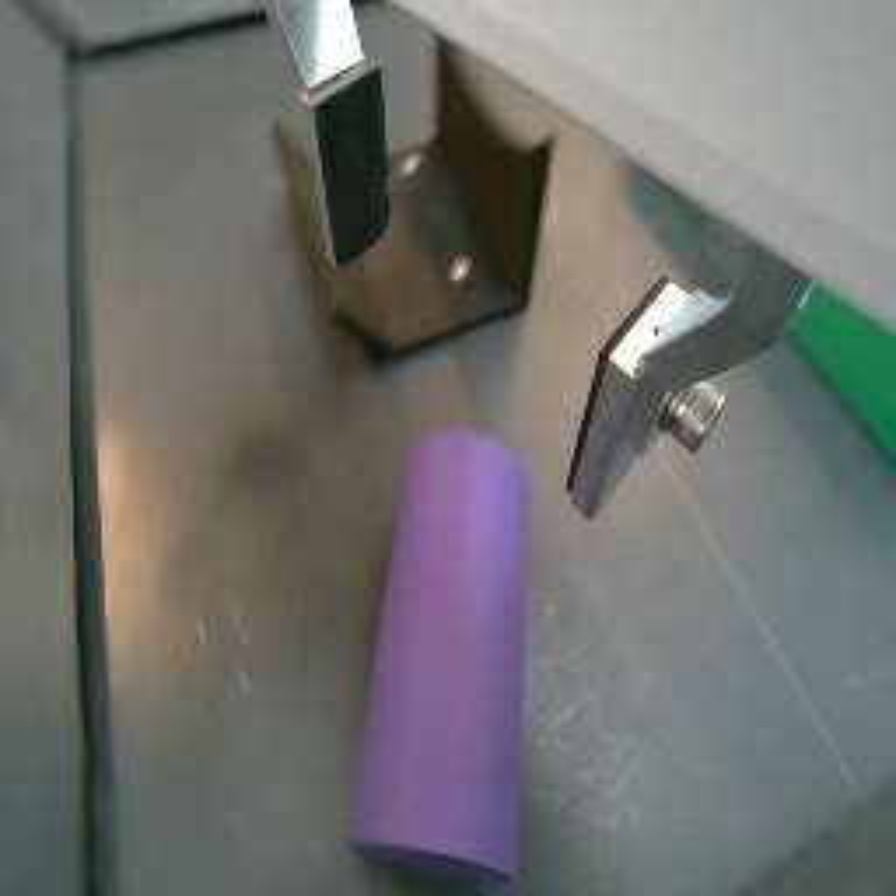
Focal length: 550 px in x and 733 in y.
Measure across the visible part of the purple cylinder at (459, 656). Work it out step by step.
Actual size ≈ 4.5 cm
Edge pixels: (379, 651), (523, 660)
Size in the image = √((523 - 379)² + (660 - 651)²) = 144 px
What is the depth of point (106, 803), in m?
0.185
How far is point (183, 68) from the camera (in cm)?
39.3
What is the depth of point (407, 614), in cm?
17.2
